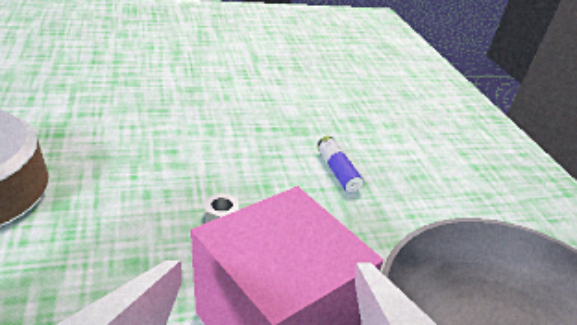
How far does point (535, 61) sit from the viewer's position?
2.489 ft

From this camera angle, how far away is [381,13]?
2.044ft

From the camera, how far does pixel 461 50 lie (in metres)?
2.60

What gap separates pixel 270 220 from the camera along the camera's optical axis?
0.19 m

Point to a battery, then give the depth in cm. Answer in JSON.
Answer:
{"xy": [341, 165], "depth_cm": 31.0}

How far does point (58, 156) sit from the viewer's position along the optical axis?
30.8cm

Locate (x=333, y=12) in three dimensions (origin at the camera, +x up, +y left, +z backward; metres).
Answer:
(0.184, -0.058, -0.607)

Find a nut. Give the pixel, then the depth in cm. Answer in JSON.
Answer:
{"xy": [220, 205], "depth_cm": 27.8}

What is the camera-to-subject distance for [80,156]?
1.018 ft

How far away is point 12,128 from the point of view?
267mm

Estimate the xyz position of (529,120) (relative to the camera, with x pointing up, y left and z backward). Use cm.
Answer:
(6.5, -40.1, -76.7)

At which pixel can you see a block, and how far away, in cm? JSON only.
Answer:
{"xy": [278, 287], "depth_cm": 16.4}

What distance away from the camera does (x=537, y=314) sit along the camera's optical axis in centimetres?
22.9
